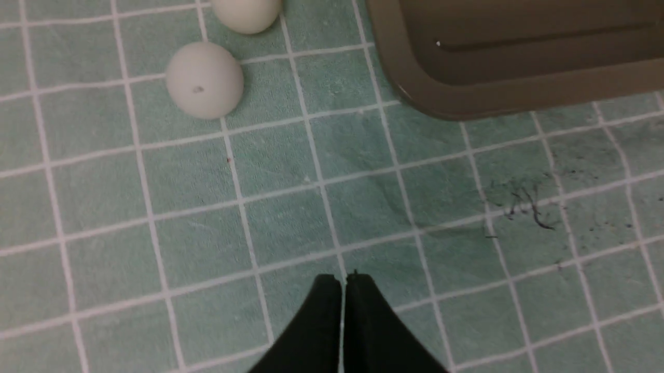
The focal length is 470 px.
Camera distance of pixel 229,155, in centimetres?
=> about 26.8 cm
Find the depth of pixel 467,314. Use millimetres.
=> about 272 mm
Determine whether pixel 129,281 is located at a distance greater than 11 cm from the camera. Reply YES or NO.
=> YES
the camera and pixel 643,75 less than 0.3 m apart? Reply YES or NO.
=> YES
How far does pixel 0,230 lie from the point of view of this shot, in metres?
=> about 0.243 m
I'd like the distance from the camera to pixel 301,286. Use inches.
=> about 10.2 in
